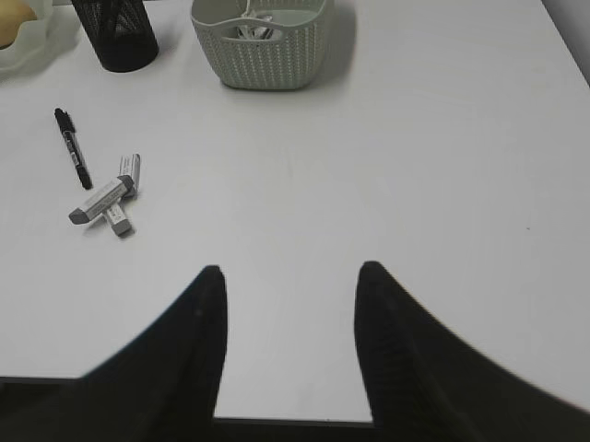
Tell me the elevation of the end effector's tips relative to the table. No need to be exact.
22 cm.
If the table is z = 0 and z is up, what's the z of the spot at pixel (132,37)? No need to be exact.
3 cm.
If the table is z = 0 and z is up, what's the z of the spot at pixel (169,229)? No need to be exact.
0 cm.
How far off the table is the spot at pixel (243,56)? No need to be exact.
5 cm.
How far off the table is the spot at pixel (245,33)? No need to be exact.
2 cm.
